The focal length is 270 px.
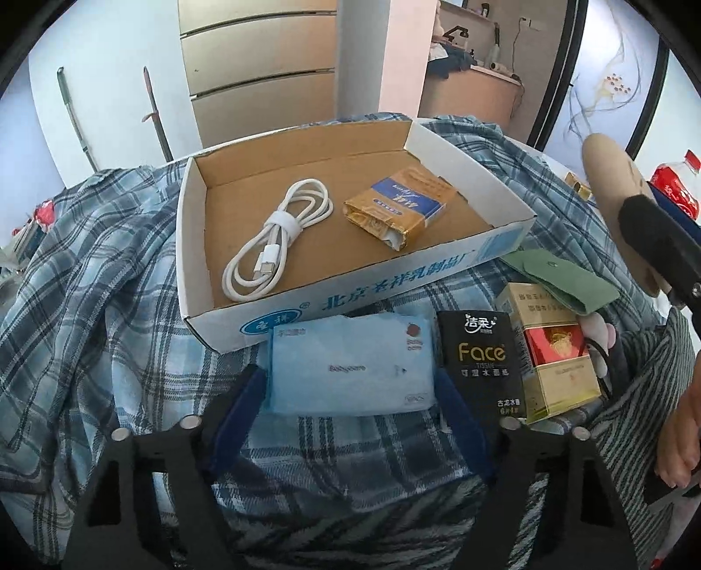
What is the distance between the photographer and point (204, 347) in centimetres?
14.1

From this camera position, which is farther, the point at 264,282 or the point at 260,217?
the point at 260,217

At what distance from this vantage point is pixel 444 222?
20.7 centimetres

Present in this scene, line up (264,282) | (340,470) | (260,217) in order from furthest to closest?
(260,217) → (264,282) → (340,470)

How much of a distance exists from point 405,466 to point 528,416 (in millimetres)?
74

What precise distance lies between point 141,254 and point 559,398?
302 mm

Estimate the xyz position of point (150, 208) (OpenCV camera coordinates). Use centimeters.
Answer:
(-20.1, -8.8, 20.6)

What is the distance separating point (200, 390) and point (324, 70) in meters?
1.053

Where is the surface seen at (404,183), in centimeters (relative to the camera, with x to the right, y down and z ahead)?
(4.4, -9.2, 20.6)

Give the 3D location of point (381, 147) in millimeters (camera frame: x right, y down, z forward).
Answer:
(35, -165, 267)

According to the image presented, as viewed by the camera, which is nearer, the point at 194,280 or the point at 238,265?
the point at 194,280

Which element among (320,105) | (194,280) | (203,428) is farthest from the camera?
(320,105)

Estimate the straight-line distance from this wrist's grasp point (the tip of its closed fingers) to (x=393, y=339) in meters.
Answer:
0.030

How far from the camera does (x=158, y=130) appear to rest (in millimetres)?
725

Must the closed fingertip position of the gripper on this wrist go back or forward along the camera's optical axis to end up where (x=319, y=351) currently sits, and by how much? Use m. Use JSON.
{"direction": "back", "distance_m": 0.018}

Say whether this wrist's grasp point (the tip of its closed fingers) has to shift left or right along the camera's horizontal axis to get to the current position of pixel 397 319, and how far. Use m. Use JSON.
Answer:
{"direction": "right", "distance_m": 0.021}

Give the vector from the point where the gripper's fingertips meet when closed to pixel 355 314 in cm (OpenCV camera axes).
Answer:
(0.3, -2.4, 2.4)

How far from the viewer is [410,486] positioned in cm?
9.7

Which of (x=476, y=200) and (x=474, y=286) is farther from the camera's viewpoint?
(x=476, y=200)

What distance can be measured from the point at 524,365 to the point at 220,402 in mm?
150

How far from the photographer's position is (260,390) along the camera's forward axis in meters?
0.099

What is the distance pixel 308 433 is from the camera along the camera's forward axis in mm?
118

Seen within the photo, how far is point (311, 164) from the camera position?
0.814 feet

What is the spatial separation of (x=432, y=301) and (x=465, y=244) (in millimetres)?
43

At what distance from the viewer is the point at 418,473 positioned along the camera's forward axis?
105 millimetres

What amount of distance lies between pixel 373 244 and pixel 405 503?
16.1 centimetres

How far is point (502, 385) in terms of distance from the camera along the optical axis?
0.376 ft
